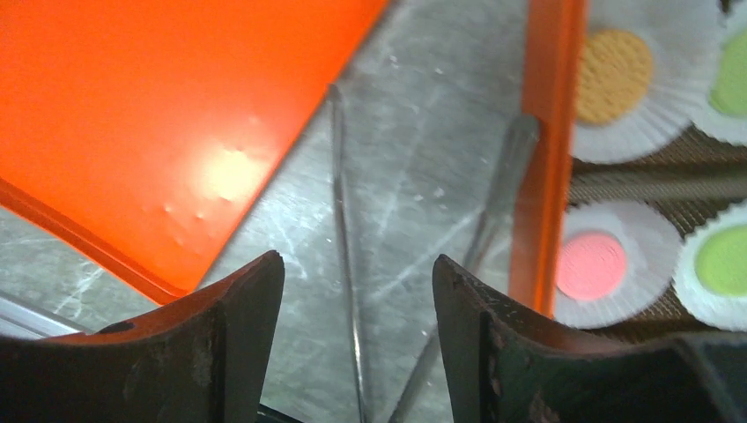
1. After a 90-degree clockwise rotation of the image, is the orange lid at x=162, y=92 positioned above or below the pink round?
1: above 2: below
1
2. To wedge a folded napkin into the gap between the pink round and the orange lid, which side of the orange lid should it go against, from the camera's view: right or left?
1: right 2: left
1
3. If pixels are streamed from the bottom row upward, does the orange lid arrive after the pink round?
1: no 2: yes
2
